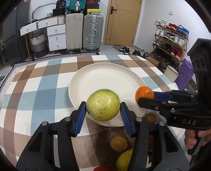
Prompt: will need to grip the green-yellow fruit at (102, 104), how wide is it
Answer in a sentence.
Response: It's about 1.9 in across.

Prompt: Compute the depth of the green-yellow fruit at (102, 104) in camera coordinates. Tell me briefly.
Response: About 4.0 in.

